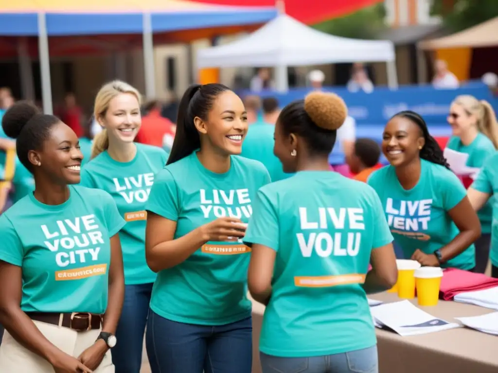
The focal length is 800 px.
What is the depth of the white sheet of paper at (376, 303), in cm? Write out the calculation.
Edges: (367, 300), (383, 303)
True size: about 7.5 cm
Size in the image = sqrt((383 - 367)^2 + (303 - 300)^2) = 16 px
Depth = focal length * true size / size in the image = 800 * 7.5 / 16 = 375.0 cm
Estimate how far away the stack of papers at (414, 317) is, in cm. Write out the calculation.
Edges: (370, 308), (459, 325)
True size: about 39.5 cm
Size in the image = sqrt((459 - 370)^2 + (325 - 308)^2) = 91 px
Depth = focal length * true size / size in the image = 800 * 39.5 / 91 = 347.3 cm
